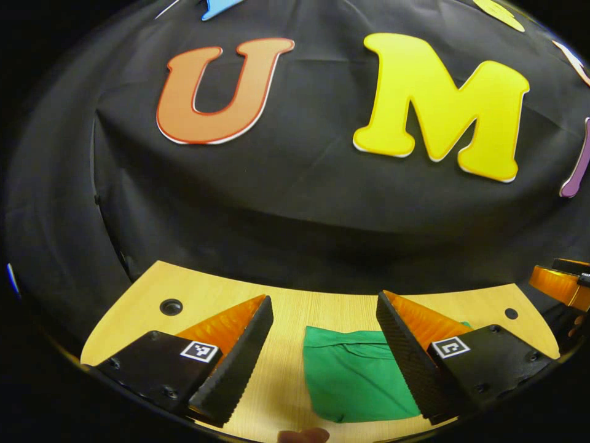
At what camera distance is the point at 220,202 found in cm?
31.2

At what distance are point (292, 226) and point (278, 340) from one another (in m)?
0.22

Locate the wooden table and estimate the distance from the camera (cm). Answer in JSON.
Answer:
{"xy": [313, 308], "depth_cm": 33.6}

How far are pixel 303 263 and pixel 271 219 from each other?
0.12m

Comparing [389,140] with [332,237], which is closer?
[389,140]

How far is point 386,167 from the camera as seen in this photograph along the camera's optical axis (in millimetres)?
244

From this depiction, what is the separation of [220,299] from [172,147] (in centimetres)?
33.9

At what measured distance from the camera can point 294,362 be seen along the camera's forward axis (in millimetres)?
233

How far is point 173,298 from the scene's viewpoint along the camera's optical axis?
32.6 cm

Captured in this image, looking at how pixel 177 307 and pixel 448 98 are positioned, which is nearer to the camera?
pixel 448 98

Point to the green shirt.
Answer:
[354, 375]

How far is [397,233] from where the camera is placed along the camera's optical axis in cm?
29.5

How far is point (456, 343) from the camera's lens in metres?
0.05

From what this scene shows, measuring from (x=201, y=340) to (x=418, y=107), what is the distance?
1.168 ft

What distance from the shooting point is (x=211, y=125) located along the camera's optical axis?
25.7 centimetres

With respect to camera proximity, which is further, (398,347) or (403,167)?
(403,167)

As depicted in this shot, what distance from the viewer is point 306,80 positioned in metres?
0.20

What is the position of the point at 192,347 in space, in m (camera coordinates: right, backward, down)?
(-0.056, -0.068, 0.070)

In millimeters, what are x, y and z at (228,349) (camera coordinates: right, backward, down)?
(-38, -77, 74)
